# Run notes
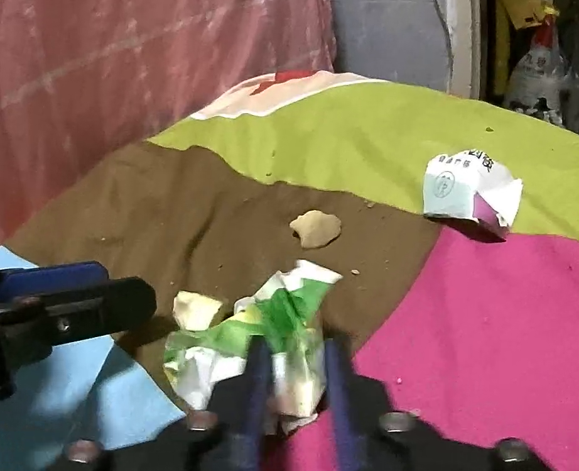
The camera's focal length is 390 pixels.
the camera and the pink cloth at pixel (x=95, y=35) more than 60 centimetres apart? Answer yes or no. no
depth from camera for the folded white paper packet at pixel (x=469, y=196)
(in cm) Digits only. 16.4
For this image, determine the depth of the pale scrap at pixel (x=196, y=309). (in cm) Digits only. 14.5
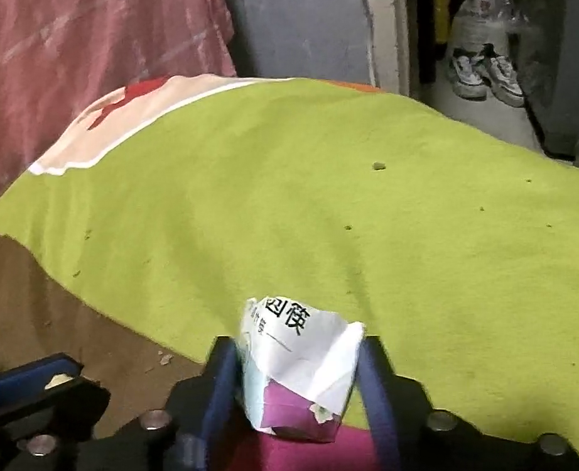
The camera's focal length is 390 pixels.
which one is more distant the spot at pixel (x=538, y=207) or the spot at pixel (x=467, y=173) spot at pixel (x=467, y=173)
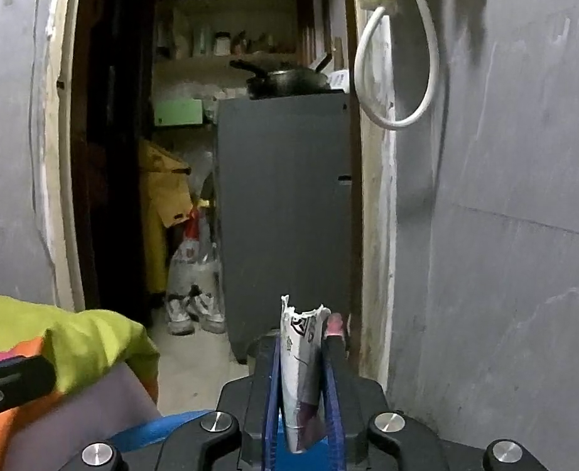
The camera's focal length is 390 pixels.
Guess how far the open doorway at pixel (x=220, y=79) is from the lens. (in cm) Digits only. 189.6
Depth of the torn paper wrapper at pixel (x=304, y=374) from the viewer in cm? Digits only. 10.1
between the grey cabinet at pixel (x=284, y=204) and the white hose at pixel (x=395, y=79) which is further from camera grey cabinet
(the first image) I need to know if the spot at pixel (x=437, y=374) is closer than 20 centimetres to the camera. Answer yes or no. yes
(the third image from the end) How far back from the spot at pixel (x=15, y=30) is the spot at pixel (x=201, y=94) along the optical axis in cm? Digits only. 19.2
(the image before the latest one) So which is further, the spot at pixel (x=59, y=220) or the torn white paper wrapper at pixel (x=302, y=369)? spot at pixel (x=59, y=220)
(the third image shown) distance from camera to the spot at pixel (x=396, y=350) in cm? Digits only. 85.6
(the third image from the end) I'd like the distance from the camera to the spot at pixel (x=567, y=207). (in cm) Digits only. 16.4
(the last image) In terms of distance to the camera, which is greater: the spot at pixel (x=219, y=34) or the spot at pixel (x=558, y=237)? spot at pixel (x=219, y=34)
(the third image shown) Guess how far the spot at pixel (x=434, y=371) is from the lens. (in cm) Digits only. 78.8
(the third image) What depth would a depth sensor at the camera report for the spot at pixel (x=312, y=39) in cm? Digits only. 182.8
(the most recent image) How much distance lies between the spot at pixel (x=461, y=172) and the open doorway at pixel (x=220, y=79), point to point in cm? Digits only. 157.2
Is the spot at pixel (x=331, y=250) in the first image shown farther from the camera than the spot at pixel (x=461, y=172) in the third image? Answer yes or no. no
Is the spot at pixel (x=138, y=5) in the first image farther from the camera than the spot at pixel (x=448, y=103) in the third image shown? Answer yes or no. no
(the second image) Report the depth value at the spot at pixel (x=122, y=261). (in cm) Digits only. 16.7
